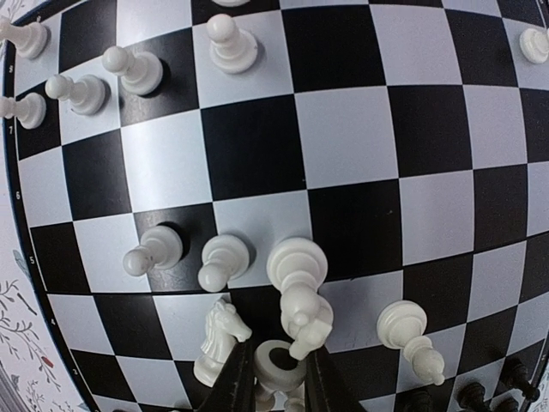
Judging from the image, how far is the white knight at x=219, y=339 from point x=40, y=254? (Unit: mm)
93 millimetres

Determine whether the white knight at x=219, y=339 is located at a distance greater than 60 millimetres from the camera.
Yep

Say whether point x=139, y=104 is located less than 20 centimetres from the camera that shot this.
Yep

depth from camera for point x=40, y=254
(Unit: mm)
104 millimetres

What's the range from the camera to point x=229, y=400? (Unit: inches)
2.4 inches

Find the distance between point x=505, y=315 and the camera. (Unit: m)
0.099 metres

